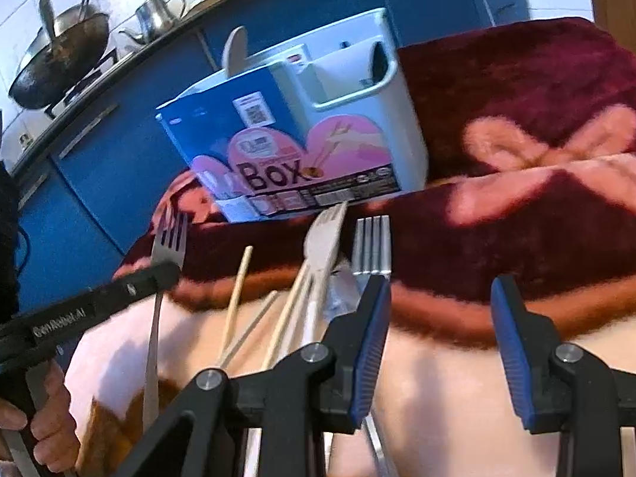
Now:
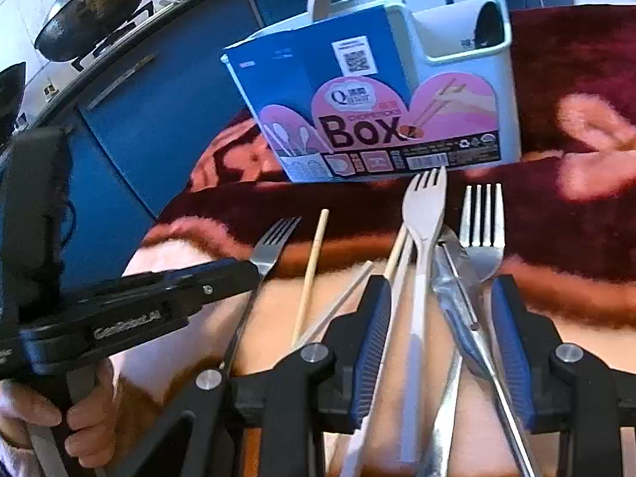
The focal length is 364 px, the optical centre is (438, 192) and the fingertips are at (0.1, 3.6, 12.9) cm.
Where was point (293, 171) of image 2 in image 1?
[229, 212]
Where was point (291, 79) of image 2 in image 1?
[210, 132]
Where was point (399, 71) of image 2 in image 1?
[290, 119]
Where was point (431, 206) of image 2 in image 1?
[327, 240]
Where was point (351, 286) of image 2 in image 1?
[258, 315]
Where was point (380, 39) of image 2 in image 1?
[272, 93]
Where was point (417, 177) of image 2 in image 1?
[322, 213]
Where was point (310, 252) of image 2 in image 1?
[235, 285]
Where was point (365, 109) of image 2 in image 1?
[271, 155]
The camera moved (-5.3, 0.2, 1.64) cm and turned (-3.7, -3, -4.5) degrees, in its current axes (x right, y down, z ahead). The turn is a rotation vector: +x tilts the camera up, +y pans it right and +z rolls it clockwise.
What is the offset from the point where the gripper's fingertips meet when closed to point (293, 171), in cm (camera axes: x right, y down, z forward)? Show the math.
Same point in image 1: (229, 212)
Lens distortion: too large to triangulate
Estimated depth ≈ 26.9 cm
Right of the camera ≈ -11.4 cm
Down from the camera ≈ -1.7 cm
Offset = (right, down, depth) - fingertips = (-11.4, -1.7, 26.9) - (0.1, 3.6, 12.9) = (-11.5, -5.3, 14.0) cm
Between the fingers? no
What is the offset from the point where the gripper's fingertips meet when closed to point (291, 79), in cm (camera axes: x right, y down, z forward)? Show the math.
Same point in image 1: (210, 132)
Lens distortion: too large to triangulate
Estimated depth ≈ 19.9 cm
Right of the camera ≈ -8.9 cm
Down from the camera ≈ -6.9 cm
Offset = (right, down, depth) - fingertips = (-8.9, -6.9, 19.9) - (0.1, 3.6, 12.9) = (-9.0, -10.5, 7.0) cm
Between the fingers? no
